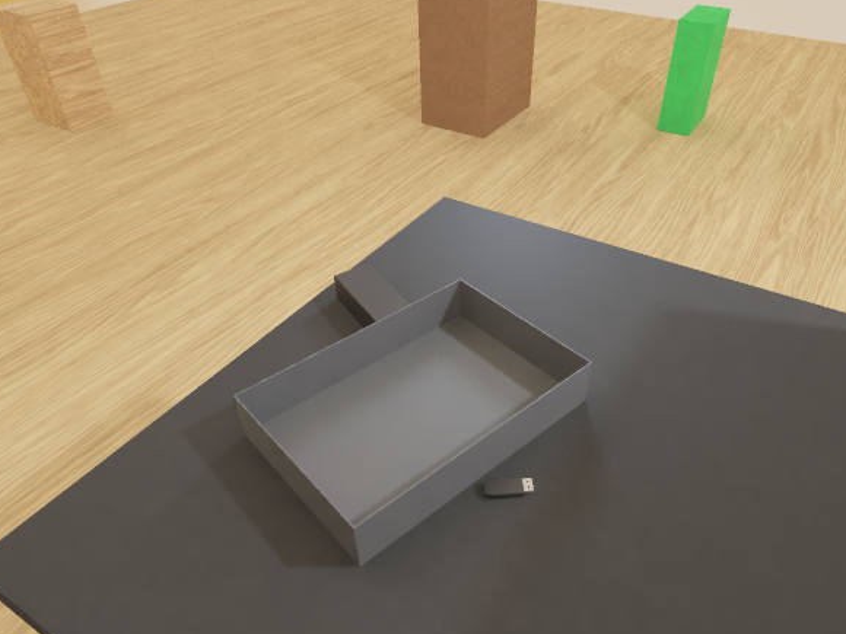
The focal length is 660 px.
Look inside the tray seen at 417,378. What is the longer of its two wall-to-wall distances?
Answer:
28.6 cm
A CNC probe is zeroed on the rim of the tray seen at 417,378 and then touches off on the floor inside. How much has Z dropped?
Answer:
5.2 cm
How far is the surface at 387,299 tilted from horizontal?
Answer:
0 degrees
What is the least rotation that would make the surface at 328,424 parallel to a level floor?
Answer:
0 degrees
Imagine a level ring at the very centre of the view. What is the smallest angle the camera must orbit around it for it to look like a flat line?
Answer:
38 degrees
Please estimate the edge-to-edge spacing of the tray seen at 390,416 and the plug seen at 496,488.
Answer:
0.8 cm
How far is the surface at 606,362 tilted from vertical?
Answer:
90 degrees
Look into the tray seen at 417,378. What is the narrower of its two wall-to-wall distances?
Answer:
19.3 cm
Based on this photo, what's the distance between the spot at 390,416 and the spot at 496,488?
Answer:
14.2 cm
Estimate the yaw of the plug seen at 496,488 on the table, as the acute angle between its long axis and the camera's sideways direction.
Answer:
3 degrees
